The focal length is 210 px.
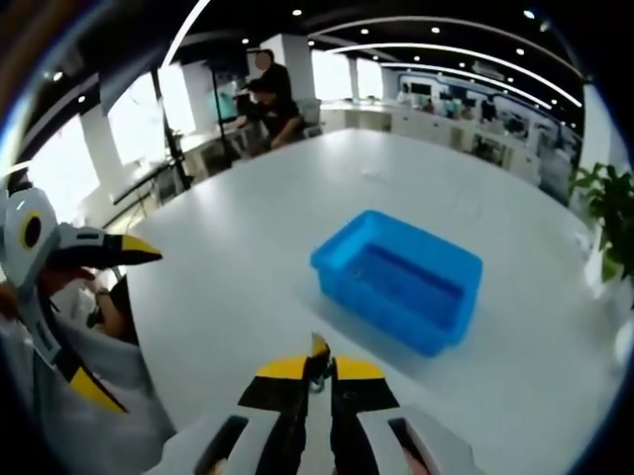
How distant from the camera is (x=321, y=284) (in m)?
0.238

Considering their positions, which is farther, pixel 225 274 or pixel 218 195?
pixel 218 195

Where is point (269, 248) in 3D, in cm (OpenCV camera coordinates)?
(-7.6, -0.6, 31.7)

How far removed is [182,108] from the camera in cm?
237.2

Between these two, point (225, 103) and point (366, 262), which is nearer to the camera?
point (366, 262)

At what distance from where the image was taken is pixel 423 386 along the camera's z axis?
0.153 meters

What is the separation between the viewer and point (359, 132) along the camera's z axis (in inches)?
35.92

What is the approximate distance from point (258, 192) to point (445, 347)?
475mm

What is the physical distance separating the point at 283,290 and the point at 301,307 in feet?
0.114

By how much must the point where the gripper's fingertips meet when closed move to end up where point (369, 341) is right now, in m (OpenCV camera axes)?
(0.047, 0.030, 0.072)

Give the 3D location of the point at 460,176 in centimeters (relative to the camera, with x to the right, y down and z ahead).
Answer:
(41.2, -22.3, 48.6)

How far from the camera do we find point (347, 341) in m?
0.201

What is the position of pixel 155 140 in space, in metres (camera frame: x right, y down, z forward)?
(-0.660, -0.453, 0.554)

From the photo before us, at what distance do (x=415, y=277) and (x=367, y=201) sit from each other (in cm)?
20.1

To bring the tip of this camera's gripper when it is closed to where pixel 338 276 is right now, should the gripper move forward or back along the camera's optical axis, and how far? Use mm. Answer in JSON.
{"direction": "forward", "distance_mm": 76}

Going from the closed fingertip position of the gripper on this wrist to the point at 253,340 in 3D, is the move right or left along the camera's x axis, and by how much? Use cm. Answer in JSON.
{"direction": "left", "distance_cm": 7.7}

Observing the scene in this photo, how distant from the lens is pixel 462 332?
13.8 cm

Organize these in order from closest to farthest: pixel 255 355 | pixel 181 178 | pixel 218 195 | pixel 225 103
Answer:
pixel 255 355 < pixel 218 195 < pixel 181 178 < pixel 225 103

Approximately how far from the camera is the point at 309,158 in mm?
626

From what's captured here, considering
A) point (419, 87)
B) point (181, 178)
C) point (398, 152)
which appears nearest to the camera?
point (398, 152)

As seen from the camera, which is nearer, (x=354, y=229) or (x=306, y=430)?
(x=306, y=430)

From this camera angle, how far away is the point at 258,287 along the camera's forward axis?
0.263 meters

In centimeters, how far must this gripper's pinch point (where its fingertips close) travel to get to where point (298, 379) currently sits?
5.4

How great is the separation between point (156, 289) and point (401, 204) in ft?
1.563

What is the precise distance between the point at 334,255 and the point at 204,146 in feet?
6.655

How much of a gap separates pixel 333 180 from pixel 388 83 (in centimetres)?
577.5

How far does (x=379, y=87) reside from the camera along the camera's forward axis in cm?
400.7
